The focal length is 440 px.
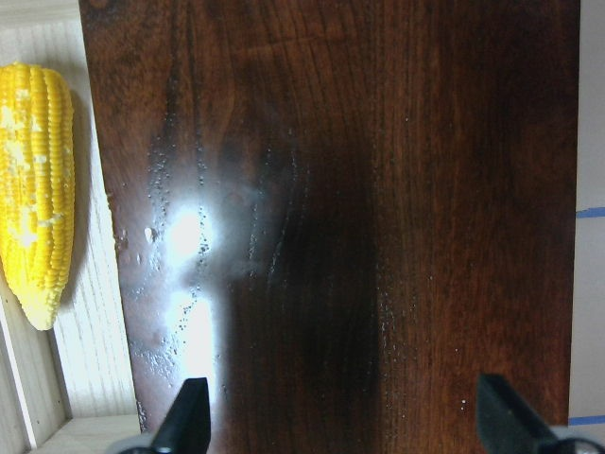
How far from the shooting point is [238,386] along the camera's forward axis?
256mm

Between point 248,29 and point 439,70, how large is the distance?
0.10 meters

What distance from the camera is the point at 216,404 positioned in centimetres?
25.8

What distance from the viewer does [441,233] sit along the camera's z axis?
0.24 metres

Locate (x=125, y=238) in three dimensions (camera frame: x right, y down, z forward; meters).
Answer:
(-0.101, 0.007, 0.242)

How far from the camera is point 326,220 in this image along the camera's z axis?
24.0 centimetres

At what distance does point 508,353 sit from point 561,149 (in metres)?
0.12

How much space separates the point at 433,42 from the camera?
226 millimetres

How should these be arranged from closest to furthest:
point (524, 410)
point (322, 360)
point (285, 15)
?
1. point (524, 410)
2. point (285, 15)
3. point (322, 360)

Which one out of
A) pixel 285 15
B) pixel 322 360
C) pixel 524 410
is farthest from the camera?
pixel 322 360

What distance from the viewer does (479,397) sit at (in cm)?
14.3

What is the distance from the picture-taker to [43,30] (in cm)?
32.4

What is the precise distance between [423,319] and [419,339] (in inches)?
0.47

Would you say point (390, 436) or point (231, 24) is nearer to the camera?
point (231, 24)

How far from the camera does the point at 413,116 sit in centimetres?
23.2

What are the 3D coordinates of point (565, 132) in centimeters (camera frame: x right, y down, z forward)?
(13.5, -4.9, 23.3)

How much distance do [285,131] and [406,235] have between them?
0.09 metres

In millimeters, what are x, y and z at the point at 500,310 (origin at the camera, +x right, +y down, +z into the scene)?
(107, 48, 249)

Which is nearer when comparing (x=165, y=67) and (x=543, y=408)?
(x=165, y=67)

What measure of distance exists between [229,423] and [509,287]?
17.9cm

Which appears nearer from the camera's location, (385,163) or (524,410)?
(524,410)

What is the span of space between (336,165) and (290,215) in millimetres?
36

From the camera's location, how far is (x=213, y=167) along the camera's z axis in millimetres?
236
